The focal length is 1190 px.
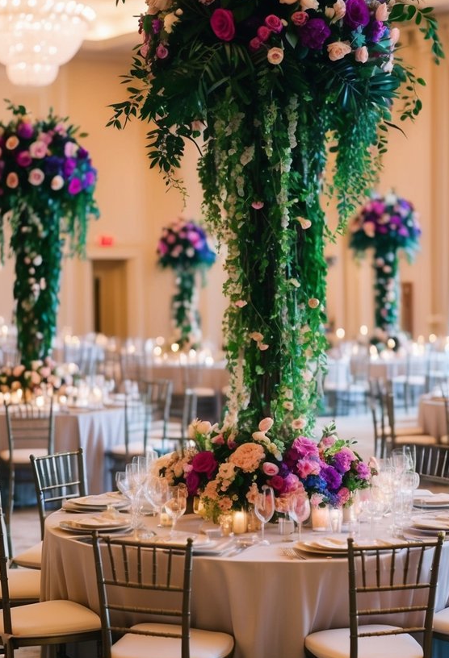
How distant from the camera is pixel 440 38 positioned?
688 inches

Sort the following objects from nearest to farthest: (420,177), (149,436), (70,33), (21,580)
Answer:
(21,580), (149,436), (70,33), (420,177)

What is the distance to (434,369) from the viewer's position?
1484 cm

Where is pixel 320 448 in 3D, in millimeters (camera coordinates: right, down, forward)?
(423, 530, 5269)

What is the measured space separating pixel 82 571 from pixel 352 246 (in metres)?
10.3

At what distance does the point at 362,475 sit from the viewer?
5.24 m

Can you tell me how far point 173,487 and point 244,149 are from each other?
5.07ft

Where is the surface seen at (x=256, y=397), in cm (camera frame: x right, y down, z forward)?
(14, 30, 528)

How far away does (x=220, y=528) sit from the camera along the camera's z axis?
499 centimetres

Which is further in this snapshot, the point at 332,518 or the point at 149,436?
the point at 149,436

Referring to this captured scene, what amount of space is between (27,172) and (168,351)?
528 centimetres

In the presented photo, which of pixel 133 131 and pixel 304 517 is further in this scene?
pixel 133 131

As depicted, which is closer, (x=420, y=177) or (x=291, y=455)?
(x=291, y=455)

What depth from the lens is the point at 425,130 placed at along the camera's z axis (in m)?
17.8

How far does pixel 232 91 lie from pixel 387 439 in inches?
237

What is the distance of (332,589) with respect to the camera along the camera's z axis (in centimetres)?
454

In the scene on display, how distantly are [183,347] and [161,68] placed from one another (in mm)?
9572

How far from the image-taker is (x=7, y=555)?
633 cm

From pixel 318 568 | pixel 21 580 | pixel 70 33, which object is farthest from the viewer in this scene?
pixel 70 33

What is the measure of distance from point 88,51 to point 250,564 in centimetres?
1574

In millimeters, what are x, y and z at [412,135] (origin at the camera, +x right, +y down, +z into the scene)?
(2855, -2953, 17953)

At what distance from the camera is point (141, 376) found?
14185 millimetres

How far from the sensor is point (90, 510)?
5.37m
